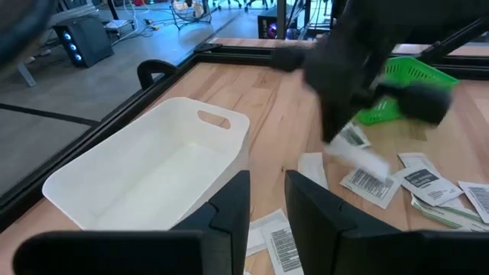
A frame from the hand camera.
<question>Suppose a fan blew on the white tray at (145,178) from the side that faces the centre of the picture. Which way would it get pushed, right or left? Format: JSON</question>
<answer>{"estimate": "left"}</answer>
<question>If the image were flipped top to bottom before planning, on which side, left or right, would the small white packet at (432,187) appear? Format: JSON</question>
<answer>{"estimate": "right"}</answer>
